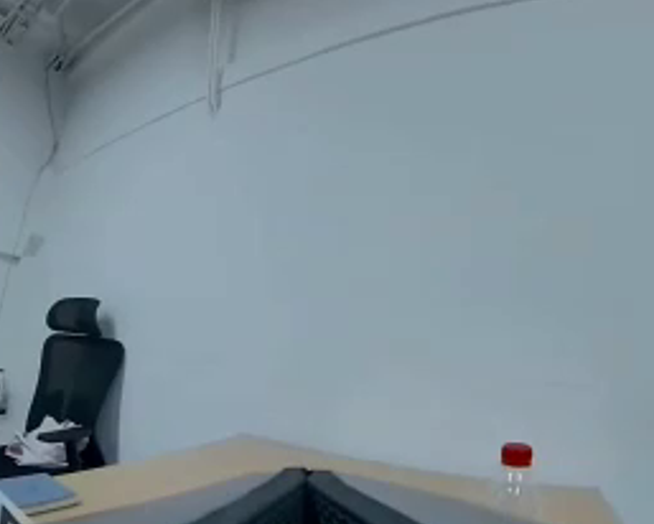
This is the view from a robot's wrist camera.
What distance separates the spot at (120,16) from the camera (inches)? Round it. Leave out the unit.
77
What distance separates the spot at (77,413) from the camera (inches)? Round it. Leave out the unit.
54
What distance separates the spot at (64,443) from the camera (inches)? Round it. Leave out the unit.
45
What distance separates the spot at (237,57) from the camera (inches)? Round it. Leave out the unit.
60
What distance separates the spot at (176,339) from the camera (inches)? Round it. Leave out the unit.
53
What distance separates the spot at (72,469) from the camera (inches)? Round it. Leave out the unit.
45
